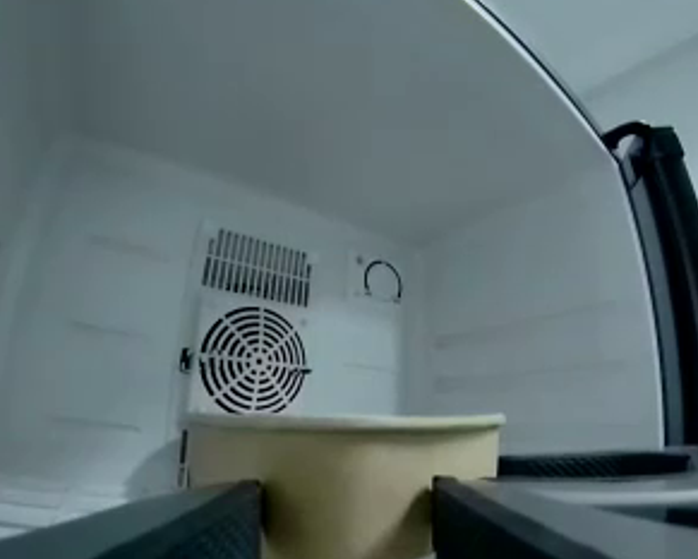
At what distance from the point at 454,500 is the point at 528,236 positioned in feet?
0.835

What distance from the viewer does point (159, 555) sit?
47 mm

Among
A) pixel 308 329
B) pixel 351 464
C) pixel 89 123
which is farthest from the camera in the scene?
pixel 308 329

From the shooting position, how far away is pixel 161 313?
8.97 inches

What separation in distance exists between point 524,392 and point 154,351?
10.59 inches

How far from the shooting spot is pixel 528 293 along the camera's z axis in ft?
0.895

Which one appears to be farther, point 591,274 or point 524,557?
point 591,274

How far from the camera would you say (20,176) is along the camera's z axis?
0.167m

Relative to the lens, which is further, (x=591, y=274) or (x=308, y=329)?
(x=308, y=329)

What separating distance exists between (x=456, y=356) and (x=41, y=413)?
1.046ft

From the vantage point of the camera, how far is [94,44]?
15.4cm

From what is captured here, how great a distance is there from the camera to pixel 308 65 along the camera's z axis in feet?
0.600

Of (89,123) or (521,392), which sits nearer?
(89,123)

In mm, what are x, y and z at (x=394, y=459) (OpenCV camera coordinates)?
(13, 50, 93)

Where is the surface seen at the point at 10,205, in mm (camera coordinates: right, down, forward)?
(-197, -48, 164)

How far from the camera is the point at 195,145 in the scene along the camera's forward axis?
0.781ft

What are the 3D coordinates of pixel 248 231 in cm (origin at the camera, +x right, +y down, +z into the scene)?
(-8.0, -3.9, 28.2)

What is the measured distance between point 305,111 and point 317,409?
0.216 metres

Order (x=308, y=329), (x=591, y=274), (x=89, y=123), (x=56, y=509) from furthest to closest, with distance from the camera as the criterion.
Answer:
(x=308, y=329)
(x=591, y=274)
(x=89, y=123)
(x=56, y=509)

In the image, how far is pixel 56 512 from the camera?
15.3cm

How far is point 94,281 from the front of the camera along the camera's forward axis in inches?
8.16

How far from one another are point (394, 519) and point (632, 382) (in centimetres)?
20.2

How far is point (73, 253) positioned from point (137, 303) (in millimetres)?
55
